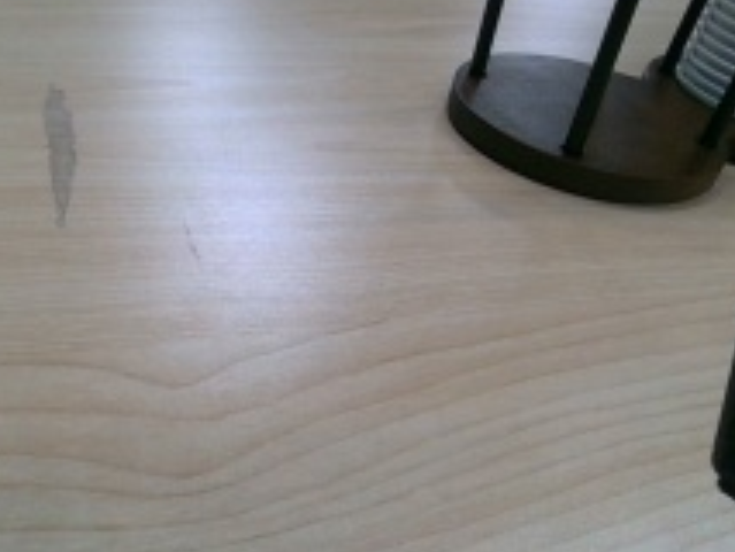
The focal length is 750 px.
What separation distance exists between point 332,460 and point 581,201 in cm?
15.6

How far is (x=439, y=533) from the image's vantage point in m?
0.149

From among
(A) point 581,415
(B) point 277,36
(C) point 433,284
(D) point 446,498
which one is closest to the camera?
(D) point 446,498

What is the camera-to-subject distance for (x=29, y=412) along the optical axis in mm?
148

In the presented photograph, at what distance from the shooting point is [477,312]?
0.689 feet

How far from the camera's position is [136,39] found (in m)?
0.315

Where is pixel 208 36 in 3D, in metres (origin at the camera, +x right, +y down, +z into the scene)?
(-0.072, -0.107, 0.333)

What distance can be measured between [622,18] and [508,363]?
12.3 cm

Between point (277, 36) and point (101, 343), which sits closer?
point (101, 343)

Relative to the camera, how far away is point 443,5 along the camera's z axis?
43.4cm

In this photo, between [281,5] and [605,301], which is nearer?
[605,301]

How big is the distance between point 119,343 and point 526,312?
11.1 cm

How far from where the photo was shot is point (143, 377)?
0.163 meters

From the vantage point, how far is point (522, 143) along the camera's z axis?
27.8 centimetres

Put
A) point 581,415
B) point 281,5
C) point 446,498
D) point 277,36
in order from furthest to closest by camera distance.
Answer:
point 281,5, point 277,36, point 581,415, point 446,498

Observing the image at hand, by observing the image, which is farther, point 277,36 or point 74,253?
point 277,36

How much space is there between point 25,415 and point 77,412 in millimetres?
11

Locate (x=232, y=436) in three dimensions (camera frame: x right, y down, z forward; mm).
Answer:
(-29, 34, 156)

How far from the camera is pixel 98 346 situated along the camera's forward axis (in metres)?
0.168

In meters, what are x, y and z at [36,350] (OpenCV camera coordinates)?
(-0.076, 0.017, 0.162)

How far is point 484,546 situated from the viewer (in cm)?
14.9

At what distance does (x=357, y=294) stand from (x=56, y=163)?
0.104 meters

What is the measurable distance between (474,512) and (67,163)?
16.0cm
